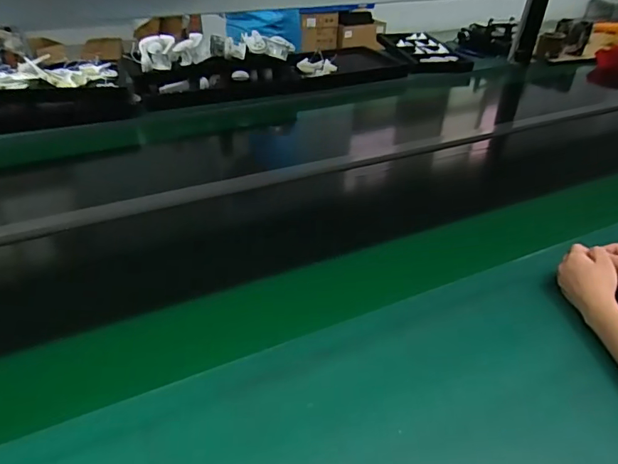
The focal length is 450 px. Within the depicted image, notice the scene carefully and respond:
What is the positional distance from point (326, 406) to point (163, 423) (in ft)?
0.579

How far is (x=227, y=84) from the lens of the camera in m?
1.307

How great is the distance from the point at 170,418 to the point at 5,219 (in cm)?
101.7

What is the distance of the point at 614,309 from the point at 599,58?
1453mm

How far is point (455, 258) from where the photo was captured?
0.724m

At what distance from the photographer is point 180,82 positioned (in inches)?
48.74

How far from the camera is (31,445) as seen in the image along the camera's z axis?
45.7 cm

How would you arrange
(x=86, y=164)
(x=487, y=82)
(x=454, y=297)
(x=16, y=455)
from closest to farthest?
(x=16, y=455) → (x=454, y=297) → (x=86, y=164) → (x=487, y=82)

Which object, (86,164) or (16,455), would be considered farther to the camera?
(86,164)

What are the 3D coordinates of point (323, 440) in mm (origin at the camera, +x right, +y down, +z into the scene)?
(16, 218, 470)

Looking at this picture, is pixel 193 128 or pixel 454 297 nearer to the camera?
pixel 454 297

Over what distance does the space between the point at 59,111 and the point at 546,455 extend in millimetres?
1267

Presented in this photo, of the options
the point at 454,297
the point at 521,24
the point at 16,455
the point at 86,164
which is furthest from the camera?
the point at 521,24

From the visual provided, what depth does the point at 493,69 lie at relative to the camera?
171.2 centimetres

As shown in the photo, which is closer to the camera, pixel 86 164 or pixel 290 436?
pixel 290 436

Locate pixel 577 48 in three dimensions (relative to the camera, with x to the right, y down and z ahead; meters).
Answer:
(1.002, -0.685, 1.678)

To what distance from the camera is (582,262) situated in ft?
2.060

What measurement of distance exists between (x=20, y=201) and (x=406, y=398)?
1178mm

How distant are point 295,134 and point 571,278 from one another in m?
2.071

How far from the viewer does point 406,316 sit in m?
0.606

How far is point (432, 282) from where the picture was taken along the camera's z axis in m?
0.663

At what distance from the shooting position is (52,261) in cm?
148.0

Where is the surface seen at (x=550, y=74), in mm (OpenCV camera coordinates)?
(915, -596, 1704)
